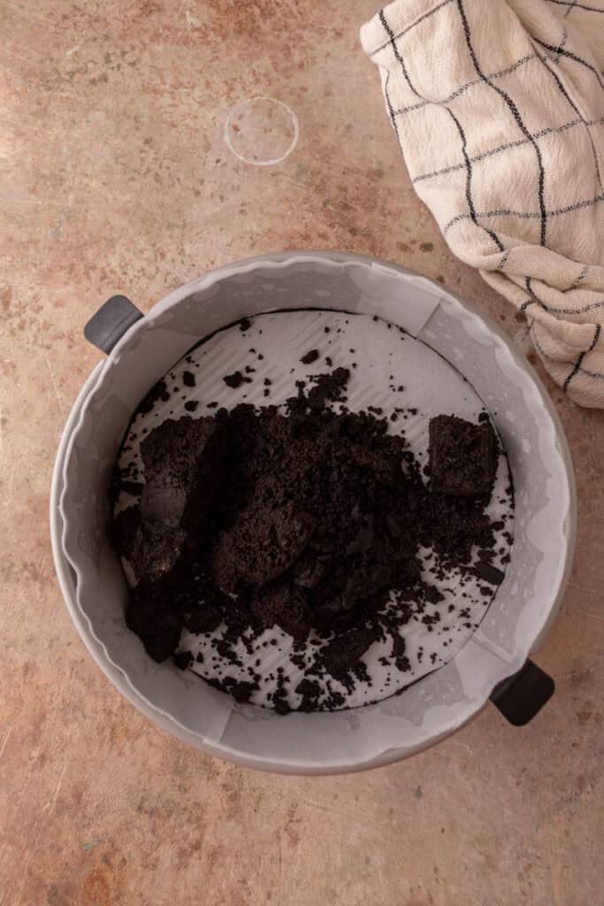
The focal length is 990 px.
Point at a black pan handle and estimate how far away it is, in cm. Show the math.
Pixel: (523, 694)
Edges: (502, 714), (546, 673)
Apparent span = √((546 − 502)² + (714 − 673)²) = 60 px
Physical span ≈ 2.5 cm
Distance = focal length × physical span / apparent span = 990 × 2.5 / 60 = 41.2 cm
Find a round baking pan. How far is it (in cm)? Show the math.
Pixel: (435, 690)
Edges: (87, 335), (551, 690)
Apparent span = √((551 − 87)² + (690 − 335)²) = 584 px
Physical span ≈ 26.1 cm
Distance = focal length × physical span / apparent span = 990 × 26.1 / 584 = 44.2 cm
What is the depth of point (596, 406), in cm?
48.0
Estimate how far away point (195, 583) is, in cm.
46.1
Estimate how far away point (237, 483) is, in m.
0.457
